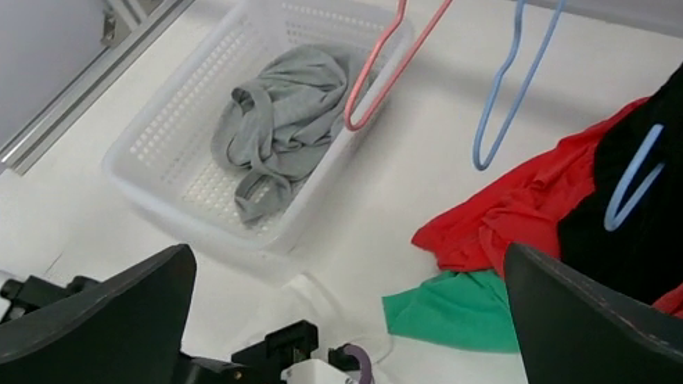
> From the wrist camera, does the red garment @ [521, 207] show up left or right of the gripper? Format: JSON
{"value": "right"}
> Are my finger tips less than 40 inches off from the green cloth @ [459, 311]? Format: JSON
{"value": true}
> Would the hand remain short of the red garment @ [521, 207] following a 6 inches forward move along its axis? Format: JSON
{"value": true}
